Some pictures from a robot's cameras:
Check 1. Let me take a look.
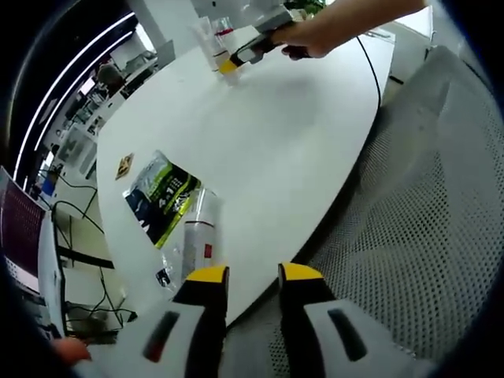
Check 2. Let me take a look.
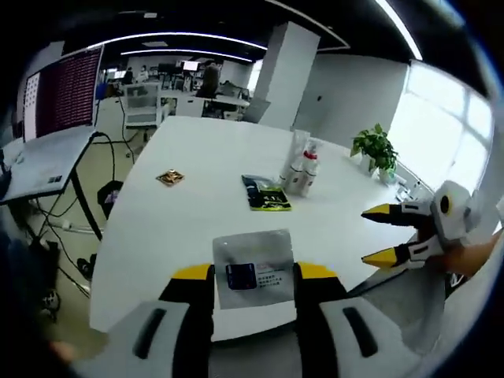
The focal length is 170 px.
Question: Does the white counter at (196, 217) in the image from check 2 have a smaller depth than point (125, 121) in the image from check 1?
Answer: yep

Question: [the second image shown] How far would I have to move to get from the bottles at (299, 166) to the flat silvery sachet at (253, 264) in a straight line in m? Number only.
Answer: 0.379

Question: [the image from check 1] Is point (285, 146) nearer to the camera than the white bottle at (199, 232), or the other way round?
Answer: white bottle at (199, 232)

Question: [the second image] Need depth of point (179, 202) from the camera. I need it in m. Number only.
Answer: 0.354

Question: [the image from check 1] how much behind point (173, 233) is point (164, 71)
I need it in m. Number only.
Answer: 0.466

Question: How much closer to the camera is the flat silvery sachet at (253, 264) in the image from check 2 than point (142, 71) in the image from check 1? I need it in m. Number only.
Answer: 1.366

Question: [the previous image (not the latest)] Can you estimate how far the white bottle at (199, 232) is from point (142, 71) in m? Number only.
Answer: 2.659

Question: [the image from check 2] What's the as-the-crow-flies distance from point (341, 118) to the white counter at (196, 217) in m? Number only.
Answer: 3.158

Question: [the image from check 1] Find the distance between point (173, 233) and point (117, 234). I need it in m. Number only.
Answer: 0.164

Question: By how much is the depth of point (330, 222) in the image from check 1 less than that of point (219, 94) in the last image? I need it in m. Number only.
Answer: 3.217

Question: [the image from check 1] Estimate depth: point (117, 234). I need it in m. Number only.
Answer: 0.232

